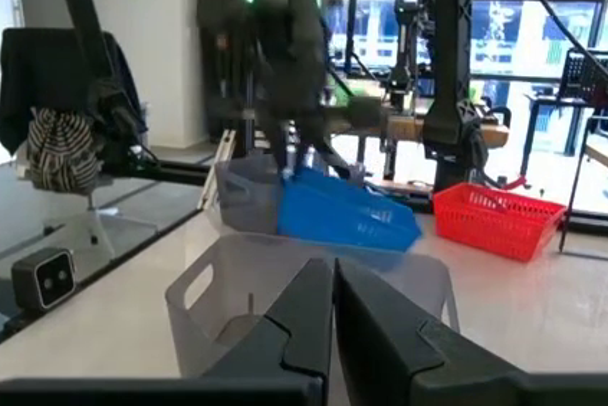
what sideways move puts the gripper in line with the central grey basket seen at [224, 291]? Roughly is fine. Reply in plain English.
8 cm left to line up with the central grey basket seen at [224, 291].
Estimate how much forward motion is left before the fingertips draw level with the central grey basket seen at [224, 291]. Roughly is fine. Tell me briefly.
Still 28 cm.
quick one: wrist camera frame, up or down for the fingers to point at the central grey basket seen at [224, 291]
Tell me briefly.
Move down in the image.
